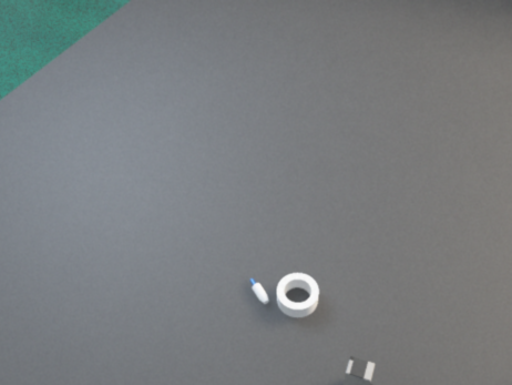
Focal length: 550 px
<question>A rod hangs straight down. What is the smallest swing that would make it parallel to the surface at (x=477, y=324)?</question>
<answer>~90°</answer>
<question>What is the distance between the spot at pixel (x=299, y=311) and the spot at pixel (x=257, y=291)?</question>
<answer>~5.6 centimeters</answer>
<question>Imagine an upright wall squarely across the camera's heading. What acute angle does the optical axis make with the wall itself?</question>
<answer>~41°</answer>
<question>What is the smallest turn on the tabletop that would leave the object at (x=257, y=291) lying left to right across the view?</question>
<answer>~61°</answer>
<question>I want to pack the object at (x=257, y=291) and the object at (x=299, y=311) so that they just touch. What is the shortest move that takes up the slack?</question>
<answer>~1.0 centimeters</answer>
